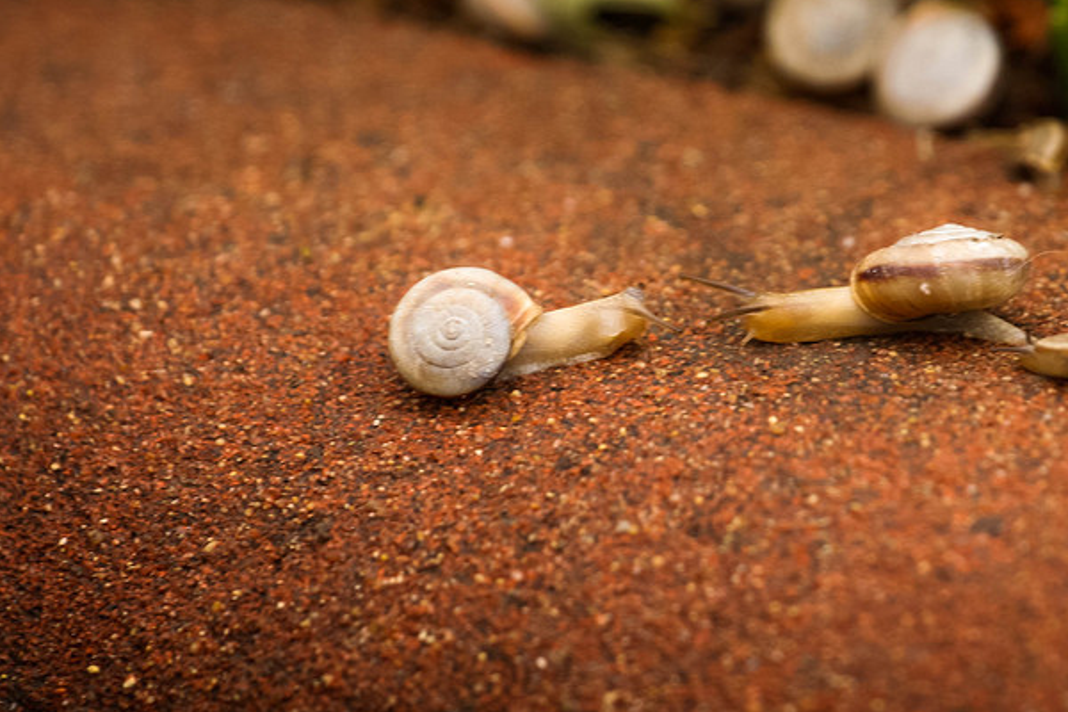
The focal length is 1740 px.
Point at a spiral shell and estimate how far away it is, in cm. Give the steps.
Position in the image: (940, 273)
Edges: (849, 287), (1027, 260)
Apparent size = √((1027 − 849)² + (287 − 260)²) = 180 px
Actual size ≈ 1.6 cm
Depth = focal length × actual size / apparent size = 1740 × 1.6 / 180 = 15.5 cm
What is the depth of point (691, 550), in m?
0.143
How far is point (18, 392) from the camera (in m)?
0.169
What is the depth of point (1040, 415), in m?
0.150
